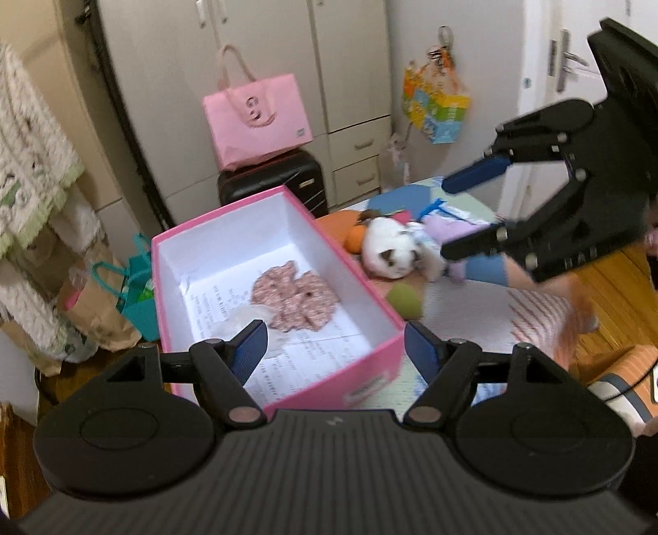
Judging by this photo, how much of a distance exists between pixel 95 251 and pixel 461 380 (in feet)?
3.98

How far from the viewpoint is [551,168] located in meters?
0.91

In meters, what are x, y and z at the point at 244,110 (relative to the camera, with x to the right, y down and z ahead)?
(-0.282, -0.457, 0.876)

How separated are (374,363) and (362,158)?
1249 millimetres

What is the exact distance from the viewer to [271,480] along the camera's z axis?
0.04 meters

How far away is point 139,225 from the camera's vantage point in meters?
1.08

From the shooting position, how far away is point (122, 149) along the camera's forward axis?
994 millimetres

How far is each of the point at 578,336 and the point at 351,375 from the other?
364mm

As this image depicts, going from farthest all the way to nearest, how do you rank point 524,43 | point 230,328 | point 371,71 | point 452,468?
point 371,71 > point 524,43 > point 230,328 > point 452,468

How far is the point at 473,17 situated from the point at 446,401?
3.482ft

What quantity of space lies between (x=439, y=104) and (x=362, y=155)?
0.53m

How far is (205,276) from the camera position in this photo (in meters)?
0.45

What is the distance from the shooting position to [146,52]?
2.162 ft

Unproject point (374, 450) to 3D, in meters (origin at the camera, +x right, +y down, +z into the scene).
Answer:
(0.008, 0.035, 0.047)

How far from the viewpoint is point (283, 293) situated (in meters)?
0.37

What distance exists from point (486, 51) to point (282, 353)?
38.49 inches

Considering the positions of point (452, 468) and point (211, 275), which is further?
point (211, 275)

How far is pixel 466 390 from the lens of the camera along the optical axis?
7.7 cm

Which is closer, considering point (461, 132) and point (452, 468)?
point (452, 468)

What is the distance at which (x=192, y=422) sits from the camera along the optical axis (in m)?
0.05

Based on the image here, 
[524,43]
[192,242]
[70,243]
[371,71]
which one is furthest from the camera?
[371,71]

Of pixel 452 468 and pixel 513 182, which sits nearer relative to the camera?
pixel 452 468

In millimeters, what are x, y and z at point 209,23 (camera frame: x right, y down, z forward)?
(-390, -731, 707)
